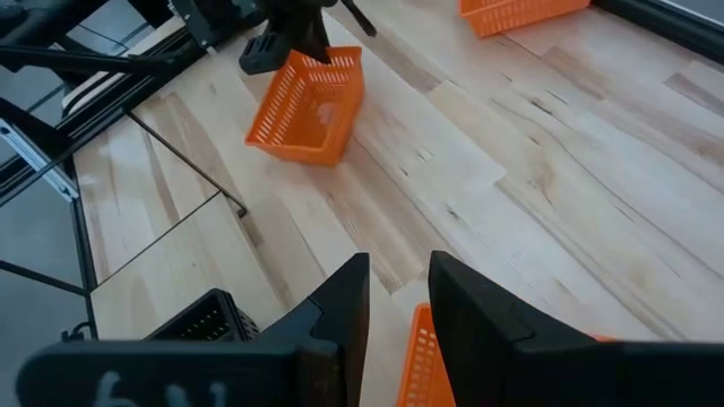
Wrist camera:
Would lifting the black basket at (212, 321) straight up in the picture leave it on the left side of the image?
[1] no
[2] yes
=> 2
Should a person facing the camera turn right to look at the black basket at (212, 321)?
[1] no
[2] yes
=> 2
